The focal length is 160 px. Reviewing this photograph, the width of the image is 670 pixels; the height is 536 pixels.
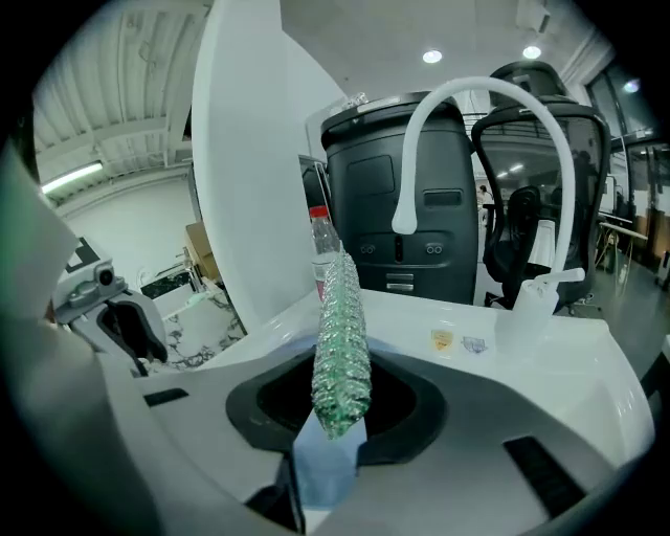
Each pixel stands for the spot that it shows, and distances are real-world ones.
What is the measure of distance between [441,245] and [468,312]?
278mm

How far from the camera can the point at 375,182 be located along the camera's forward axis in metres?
0.479

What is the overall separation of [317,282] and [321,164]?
886mm

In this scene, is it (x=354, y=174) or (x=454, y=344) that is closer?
(x=454, y=344)

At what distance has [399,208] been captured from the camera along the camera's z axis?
6.67 inches

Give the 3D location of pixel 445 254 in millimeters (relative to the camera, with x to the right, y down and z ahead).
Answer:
(356, -47, 462)

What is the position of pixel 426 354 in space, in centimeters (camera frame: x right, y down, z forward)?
(14.3, 13.6, 21.5)

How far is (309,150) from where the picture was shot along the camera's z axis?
143.5 cm

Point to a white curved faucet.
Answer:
(481, 84)

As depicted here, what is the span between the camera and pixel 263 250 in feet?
1.157

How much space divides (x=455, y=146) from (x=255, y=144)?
22.02 inches

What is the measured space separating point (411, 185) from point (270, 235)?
12.66 inches

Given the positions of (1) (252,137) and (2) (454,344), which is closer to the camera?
(2) (454,344)

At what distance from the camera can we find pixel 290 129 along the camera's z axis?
1.157ft

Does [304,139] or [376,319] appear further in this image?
[304,139]

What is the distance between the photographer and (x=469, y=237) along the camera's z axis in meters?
0.419

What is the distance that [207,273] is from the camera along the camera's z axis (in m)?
1.062

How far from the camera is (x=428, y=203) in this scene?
1.408ft
